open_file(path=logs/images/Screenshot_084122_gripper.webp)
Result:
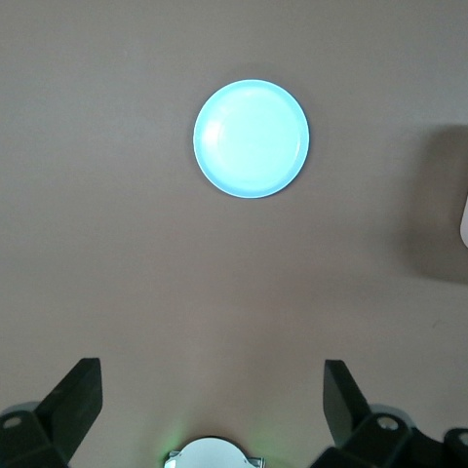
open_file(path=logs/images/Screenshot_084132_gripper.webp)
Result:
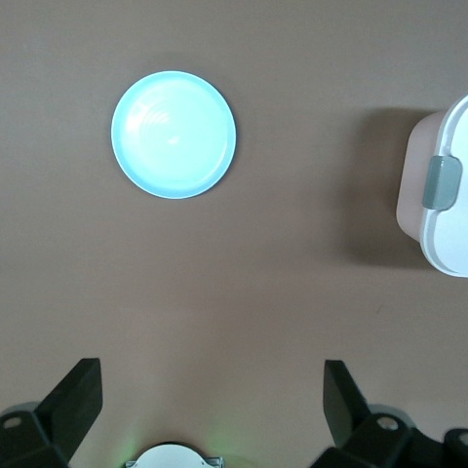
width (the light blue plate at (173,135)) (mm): 187
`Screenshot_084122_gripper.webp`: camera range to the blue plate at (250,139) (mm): 618
